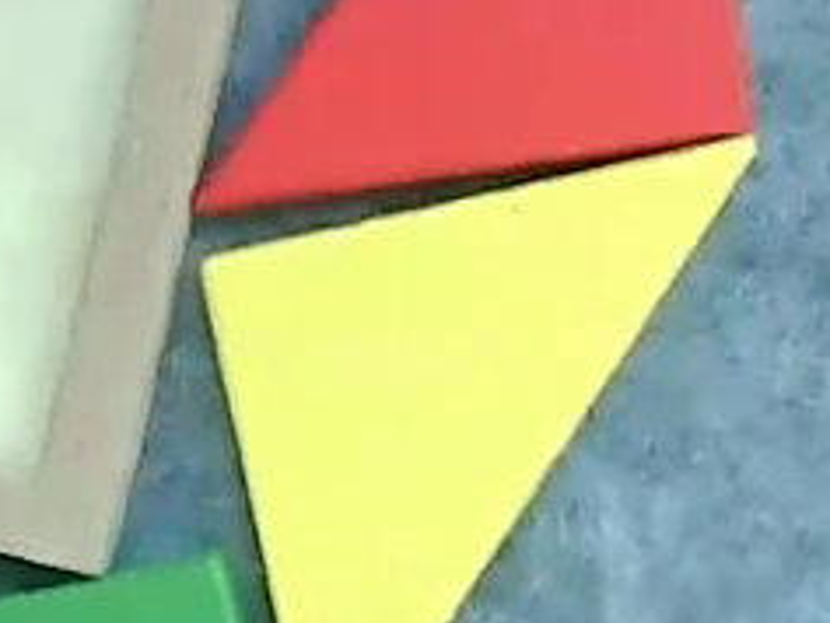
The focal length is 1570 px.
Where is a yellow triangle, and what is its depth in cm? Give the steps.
Pixel: (418, 362)
Endpoints: (239, 252), (555, 459)
Size in the image = sqrt((555 - 239)**2 + (459 - 252)**2) = 378 px
True size ~ 4.6 cm
Depth = focal length * true size / size in the image = 1570 * 4.6 / 378 = 19.1 cm
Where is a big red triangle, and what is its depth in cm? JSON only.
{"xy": [541, 15], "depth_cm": 18.6}
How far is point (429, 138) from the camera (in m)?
0.188
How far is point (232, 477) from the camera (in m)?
0.202
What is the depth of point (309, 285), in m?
0.191
